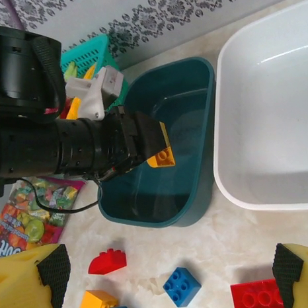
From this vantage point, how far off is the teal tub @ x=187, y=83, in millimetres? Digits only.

419

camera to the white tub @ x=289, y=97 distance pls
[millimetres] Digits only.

325

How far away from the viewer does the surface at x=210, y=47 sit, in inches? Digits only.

18.0

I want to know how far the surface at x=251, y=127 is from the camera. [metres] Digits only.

0.341

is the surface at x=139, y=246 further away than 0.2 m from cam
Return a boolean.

true

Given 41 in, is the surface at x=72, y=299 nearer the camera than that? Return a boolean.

true

